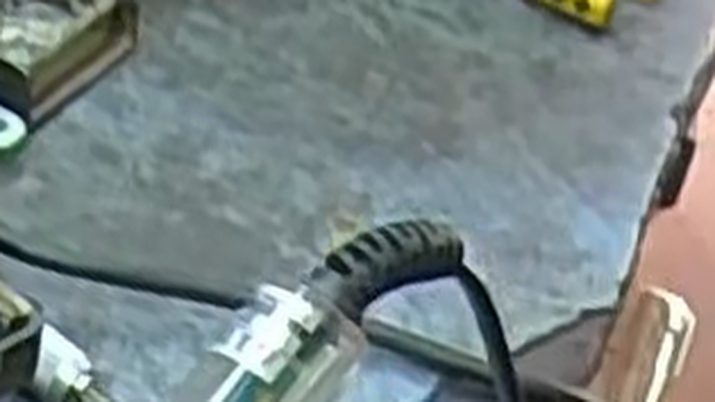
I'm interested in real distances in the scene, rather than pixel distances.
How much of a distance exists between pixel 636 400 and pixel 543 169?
0.08m

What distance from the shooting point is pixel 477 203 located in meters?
0.51

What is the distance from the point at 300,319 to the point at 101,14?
0.31 m

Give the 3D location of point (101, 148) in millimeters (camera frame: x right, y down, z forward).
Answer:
(-80, -16, 508)

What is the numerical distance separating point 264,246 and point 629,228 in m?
0.12

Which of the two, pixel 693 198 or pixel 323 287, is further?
pixel 693 198

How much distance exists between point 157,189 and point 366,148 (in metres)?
0.07

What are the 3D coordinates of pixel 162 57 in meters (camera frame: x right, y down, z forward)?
(-0.067, -0.049, 0.556)

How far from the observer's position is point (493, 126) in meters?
0.55

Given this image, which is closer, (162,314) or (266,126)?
(162,314)

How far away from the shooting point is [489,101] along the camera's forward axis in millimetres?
564

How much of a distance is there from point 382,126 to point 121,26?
3.78 inches

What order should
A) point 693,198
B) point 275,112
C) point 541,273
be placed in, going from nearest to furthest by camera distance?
1. point 541,273
2. point 275,112
3. point 693,198

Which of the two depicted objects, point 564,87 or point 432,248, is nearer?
point 432,248

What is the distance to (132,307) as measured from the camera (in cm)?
44.0

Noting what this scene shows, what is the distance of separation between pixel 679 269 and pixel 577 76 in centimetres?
124.8

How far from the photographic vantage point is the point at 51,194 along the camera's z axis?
1.584 ft

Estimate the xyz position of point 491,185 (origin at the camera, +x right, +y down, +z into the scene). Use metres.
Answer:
(0.042, -0.005, 0.521)

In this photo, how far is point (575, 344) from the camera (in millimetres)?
467

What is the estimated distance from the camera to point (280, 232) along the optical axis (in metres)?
0.48

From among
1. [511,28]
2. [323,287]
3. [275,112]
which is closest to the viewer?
[323,287]

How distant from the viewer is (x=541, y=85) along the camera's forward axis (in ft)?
1.89

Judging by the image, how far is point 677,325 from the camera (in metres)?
0.52
